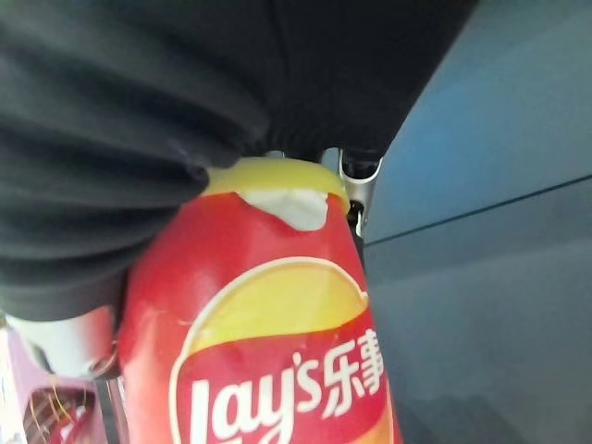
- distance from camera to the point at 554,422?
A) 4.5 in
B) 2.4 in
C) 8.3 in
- C
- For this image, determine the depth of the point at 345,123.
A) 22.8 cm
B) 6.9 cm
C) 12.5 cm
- B
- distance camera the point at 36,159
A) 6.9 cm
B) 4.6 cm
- B
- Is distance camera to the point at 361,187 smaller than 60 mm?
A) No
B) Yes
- A
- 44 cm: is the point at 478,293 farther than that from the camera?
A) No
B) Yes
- A
